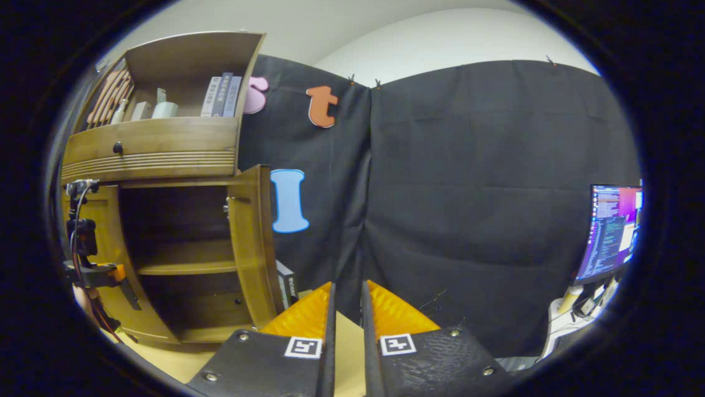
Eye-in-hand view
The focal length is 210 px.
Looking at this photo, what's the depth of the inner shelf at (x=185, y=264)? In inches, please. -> 14.0 inches
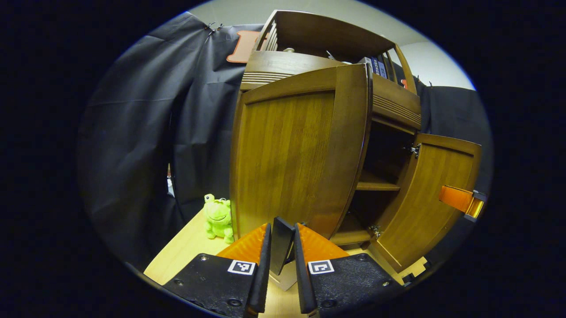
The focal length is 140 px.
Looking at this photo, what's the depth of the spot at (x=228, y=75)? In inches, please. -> 23.4 inches
